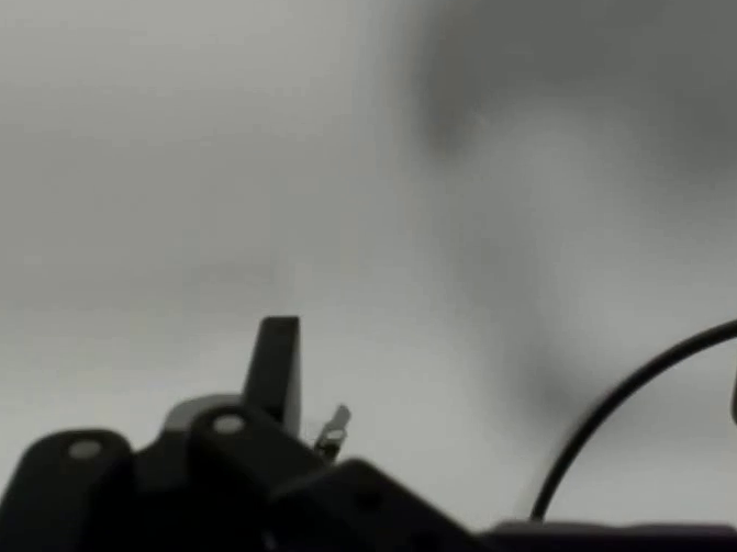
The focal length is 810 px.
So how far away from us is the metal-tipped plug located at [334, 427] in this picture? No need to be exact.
25 centimetres
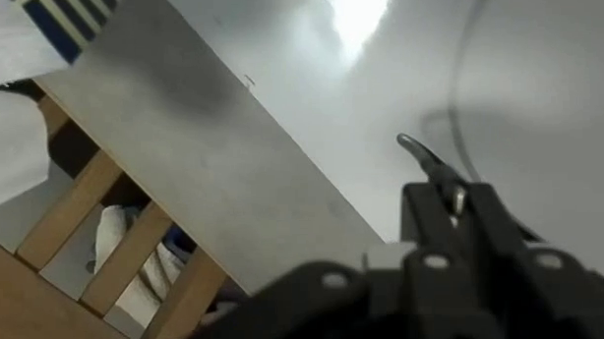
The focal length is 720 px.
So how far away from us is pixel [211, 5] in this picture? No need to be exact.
33 centimetres
